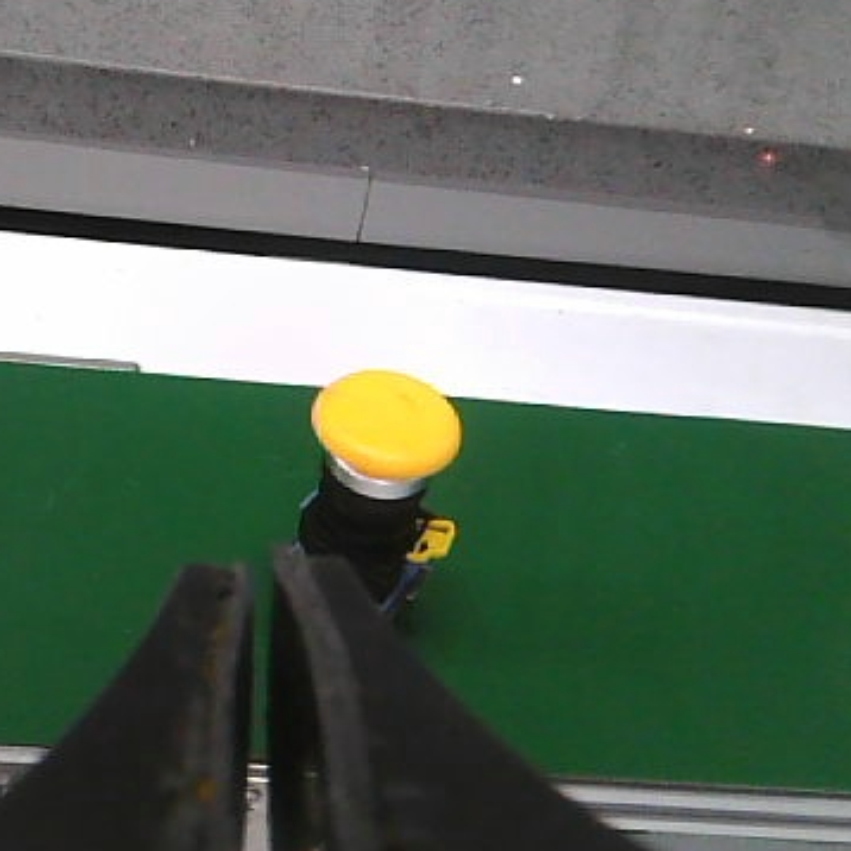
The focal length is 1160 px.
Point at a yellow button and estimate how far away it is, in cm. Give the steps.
Position in the image: (383, 421)
Edges: (314, 425), (459, 425)
Span in the image = 459 - 314 = 145 px
True span: about 3.7 cm
Depth = focal length * true span / span in the image = 1160 * 3.7 / 145 = 29.6 cm
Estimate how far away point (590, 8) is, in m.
0.653
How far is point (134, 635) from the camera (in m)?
0.327
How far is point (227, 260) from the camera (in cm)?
59.4
